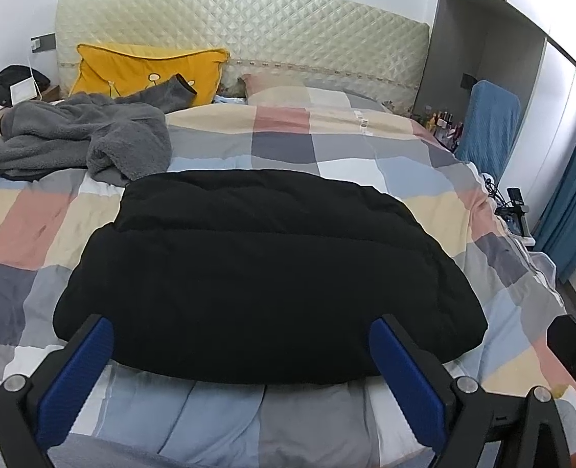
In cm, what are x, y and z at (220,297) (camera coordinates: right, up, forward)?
(-6.6, -6.4, 30.2)

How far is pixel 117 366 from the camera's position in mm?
323

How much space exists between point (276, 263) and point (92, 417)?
286 millimetres

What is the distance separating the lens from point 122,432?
0.267 m

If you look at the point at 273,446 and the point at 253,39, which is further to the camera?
the point at 253,39

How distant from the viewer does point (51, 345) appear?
0.317m

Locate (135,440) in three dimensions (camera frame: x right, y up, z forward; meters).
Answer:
(-0.160, -0.235, 0.266)

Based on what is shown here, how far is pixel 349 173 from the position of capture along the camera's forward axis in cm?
81.8

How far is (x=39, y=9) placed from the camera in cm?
83.8

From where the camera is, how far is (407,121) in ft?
3.758

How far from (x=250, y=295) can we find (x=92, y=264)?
6.85 inches

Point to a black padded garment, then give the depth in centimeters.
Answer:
[269,268], 33.1 centimeters

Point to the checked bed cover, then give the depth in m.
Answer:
(4, 228), 0.454 m

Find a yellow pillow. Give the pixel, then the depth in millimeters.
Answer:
[146, 70], 1011 millimeters

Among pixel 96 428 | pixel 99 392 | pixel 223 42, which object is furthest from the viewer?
pixel 223 42

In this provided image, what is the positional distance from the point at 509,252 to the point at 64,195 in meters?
1.104

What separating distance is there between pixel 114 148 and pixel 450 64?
1.621m

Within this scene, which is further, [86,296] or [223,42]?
[223,42]

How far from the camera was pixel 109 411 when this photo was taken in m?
0.279

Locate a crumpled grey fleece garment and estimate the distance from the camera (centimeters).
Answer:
[79,140], 65.5 centimeters

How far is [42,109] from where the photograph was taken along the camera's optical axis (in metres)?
0.648

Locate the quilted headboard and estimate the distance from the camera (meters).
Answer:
(244, 28), 1.106 meters
